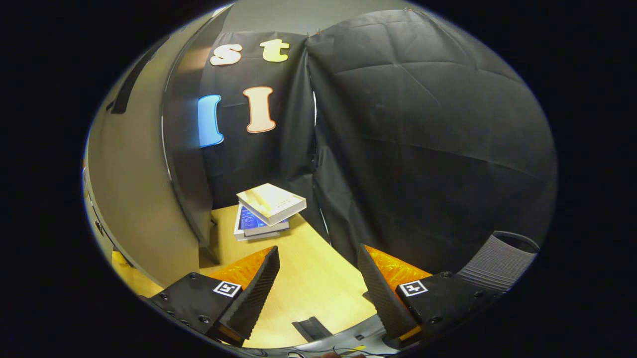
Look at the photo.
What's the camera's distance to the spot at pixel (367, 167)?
636 millimeters
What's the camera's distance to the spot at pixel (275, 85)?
698 millimeters
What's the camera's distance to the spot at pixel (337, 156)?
798 millimeters
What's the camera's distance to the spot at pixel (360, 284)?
310 millimeters
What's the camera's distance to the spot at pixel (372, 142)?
577 millimeters
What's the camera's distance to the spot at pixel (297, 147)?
856 millimeters
